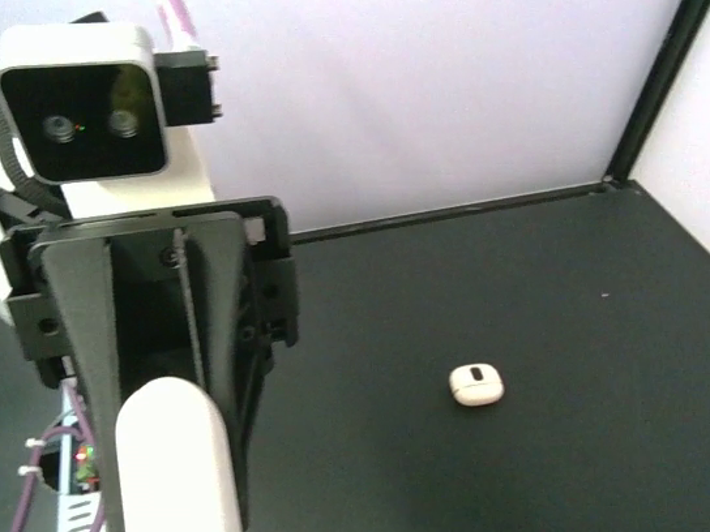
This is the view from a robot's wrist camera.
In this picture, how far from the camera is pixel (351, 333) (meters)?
0.66 meters

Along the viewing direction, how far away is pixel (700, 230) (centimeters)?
82 centimeters

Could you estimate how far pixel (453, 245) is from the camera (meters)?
0.77 meters

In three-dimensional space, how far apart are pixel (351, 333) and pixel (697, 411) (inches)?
15 inches

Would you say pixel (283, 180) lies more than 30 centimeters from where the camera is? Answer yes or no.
yes

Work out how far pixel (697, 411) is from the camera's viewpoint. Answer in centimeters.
60 centimeters

